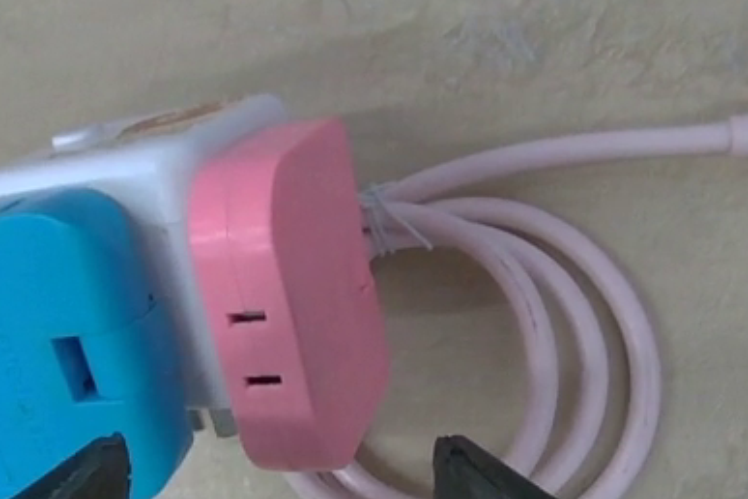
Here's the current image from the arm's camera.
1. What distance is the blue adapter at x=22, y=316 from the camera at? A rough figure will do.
6 inches
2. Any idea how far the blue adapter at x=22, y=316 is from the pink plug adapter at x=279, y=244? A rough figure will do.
2 inches
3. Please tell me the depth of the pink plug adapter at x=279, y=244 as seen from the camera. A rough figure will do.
6 inches
